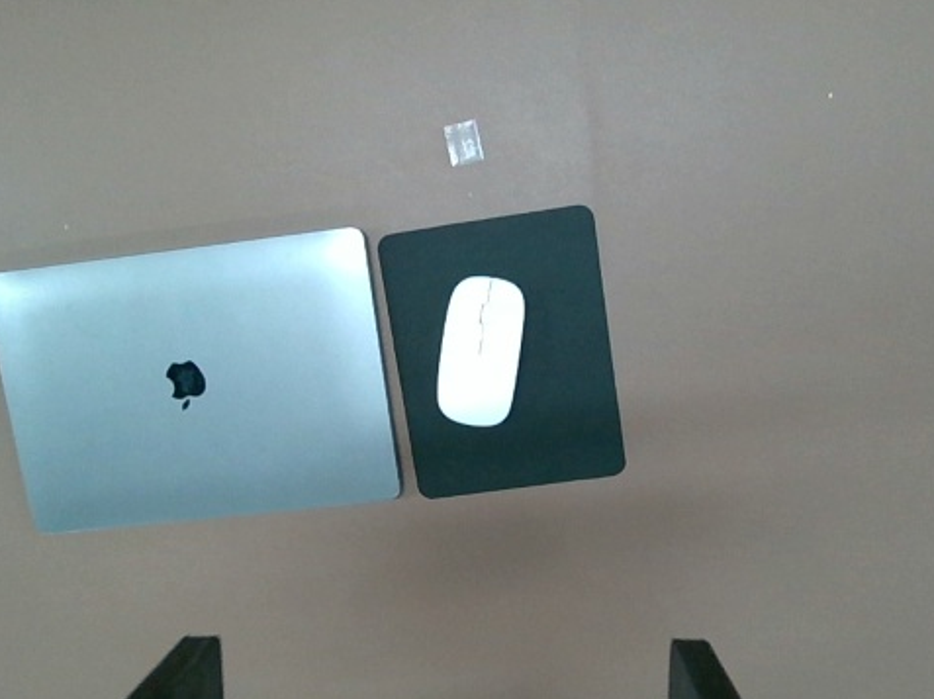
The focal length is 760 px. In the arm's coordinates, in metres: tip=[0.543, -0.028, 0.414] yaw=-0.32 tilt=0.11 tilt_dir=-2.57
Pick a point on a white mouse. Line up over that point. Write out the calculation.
White mouse: at (482, 333)
Where the gripper would land: (520, 356)
Error right in the image ~ -0.027 m
Error up in the image ~ 0.019 m
Image right, in the arm's axes = (cos(yaw), sin(yaw)) = (cos(-0.32), sin(-0.32)) = (0.949, -0.315)
Image up, in the arm's axes = (-sin(yaw), cos(yaw)) = (0.315, 0.949)
Move = error right * image right + error up * image up = -0.027 * (0.949, -0.315) + 0.019 * (0.315, 0.949) = (-0.020, 0.027) m
New position = tip + move = (0.543, -0.028) + (-0.020, 0.027) = (0.523, -0.001) m
Length of the move = sqrt((-0.020)**2 + 0.027**2) = 0.034 m
Lined up already (within 0.02 m)? 0.034 >= 0.02, so no
